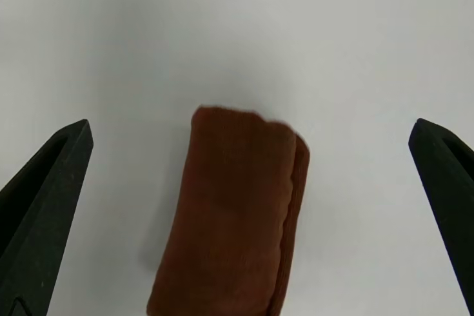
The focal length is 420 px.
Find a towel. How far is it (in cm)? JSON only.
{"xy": [230, 223], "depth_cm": 22.6}
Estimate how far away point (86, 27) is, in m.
0.303
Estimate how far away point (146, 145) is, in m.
0.294
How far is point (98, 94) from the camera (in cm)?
29.8
